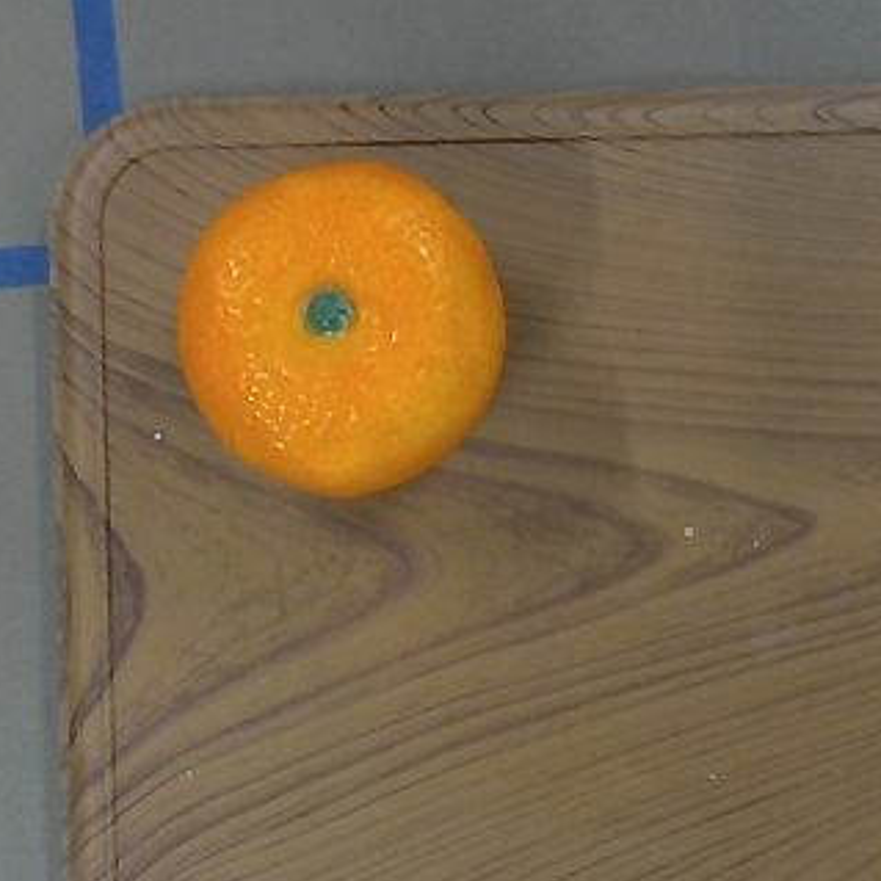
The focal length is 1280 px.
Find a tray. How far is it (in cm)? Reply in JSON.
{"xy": [829, 622], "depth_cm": 31.7}
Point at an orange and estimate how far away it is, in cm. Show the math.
Position in the image: (338, 305)
Opposite edges: (295, 173), (389, 488)
Size in the image = √((389 − 295)² + (488 − 173)²) = 329 px
Real size ≈ 6.9 cm
Depth = focal length × real size ÷ size in the image = 1280 × 6.9 ÷ 329 = 26.8 cm
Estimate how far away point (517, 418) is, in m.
0.316
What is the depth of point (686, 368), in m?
0.317
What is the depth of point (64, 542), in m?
0.315
